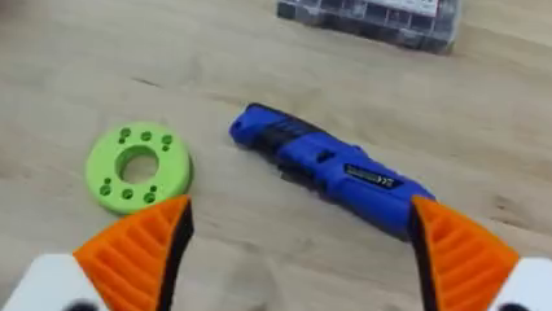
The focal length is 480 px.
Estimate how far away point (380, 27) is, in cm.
48.4
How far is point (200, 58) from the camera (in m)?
0.486
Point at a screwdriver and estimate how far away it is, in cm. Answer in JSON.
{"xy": [332, 170], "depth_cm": 41.2}
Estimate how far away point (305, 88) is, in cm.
48.3
